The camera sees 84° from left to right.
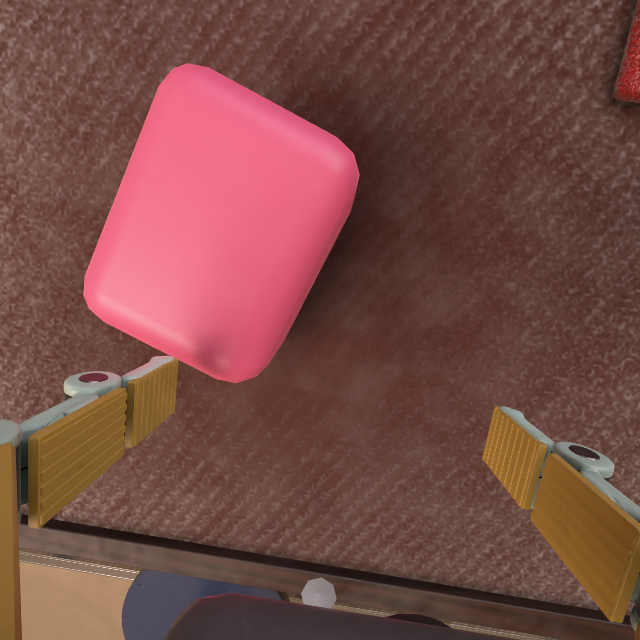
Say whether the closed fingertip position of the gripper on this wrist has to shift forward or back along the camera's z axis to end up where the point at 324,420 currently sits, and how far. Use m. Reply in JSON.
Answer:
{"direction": "forward", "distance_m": 0.144}

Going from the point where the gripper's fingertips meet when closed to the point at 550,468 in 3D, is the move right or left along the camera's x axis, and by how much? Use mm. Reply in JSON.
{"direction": "right", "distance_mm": 88}

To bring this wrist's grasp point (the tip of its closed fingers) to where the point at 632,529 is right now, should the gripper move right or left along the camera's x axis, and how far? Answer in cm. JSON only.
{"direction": "right", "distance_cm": 8.8}

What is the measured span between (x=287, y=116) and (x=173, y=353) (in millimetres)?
155

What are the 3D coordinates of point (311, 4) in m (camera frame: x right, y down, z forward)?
(-0.007, -0.255, 0.284)

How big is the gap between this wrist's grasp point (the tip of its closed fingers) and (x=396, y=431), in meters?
0.17

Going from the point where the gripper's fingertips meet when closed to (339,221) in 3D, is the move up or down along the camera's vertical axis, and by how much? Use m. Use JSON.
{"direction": "up", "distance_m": 0.110}

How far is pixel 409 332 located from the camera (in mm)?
325

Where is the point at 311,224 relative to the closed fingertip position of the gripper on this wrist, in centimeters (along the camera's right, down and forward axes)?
(-1.1, -10.4, 0.0)

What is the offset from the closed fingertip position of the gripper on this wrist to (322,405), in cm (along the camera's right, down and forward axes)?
(-0.4, 3.3, 14.1)

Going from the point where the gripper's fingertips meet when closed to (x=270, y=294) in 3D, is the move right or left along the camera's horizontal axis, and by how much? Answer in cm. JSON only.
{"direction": "left", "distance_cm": 3.5}

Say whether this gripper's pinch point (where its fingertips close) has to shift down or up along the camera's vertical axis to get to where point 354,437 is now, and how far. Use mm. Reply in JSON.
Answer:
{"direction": "down", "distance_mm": 65}

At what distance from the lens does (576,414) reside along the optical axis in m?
0.33

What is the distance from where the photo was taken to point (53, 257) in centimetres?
32.8

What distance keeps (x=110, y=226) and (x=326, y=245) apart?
127mm

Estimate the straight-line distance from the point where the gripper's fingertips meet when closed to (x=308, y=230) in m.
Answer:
0.10

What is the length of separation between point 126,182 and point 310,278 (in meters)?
0.12

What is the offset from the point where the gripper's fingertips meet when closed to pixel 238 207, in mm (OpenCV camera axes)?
(-52, -112, -3)

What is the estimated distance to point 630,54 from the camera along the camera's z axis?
0.27 meters

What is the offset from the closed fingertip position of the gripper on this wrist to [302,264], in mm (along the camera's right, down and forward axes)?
(-17, -82, 8)
